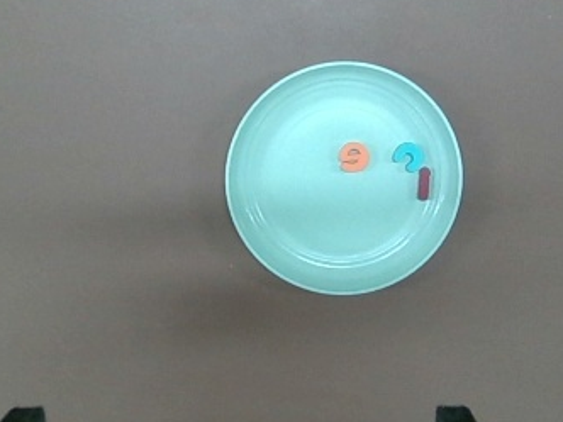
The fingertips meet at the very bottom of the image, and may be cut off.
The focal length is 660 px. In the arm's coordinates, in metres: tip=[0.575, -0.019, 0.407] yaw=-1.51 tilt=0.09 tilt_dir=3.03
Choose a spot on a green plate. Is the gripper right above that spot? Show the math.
Green plate: at (297, 224)
Where the gripper would land: (280, 161)
Error right in the picture ≈ 0.014 m
Error up in the picture ≈ -0.055 m
Picture right, in the arm's axes = (cos(yaw), sin(yaw)) = (cos(-1.51), sin(-1.51)) = (0.061, -0.998)
Picture up, in the arm's axes = (-sin(yaw), cos(yaw)) = (0.998, 0.061)
Move = error right * picture right + error up * picture up = 0.014 * (0.061, -0.998) + (-0.055) * (0.998, 0.061) = (-0.054, -0.017) m
Target = tip + move = (0.575, -0.019) + (-0.054, -0.017) = (0.521, -0.036) m
Distance to move = sqrt((-0.054)^2 + (-0.017)^2) = 0.057 m
Lined up (within 0.02 m)? 0.057 >= 0.02, so no
